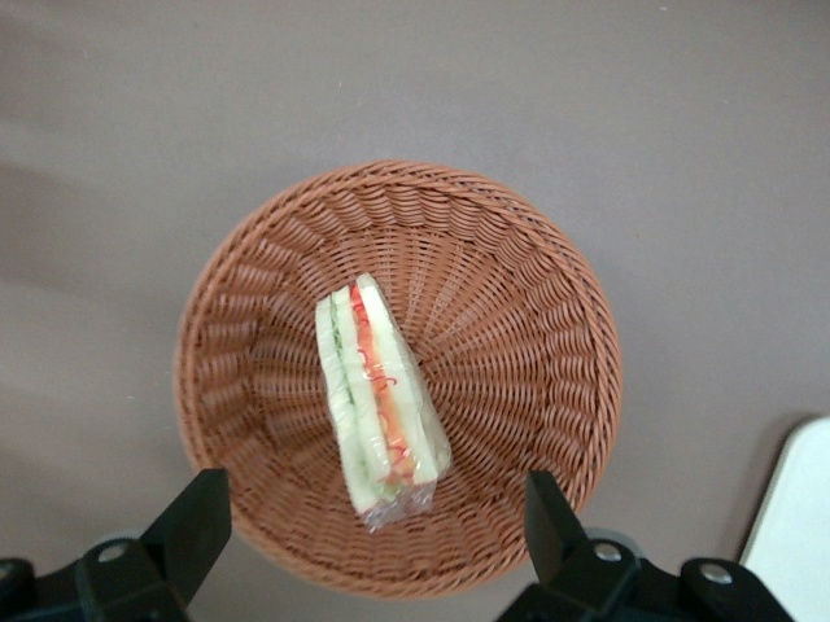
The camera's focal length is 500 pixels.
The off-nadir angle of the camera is 5 degrees.
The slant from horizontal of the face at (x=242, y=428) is 58 degrees.
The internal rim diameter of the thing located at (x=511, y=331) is 0.28 meters.
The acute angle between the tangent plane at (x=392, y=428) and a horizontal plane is 35 degrees.
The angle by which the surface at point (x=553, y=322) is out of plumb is 33 degrees.
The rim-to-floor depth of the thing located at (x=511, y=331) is 0.04 meters.
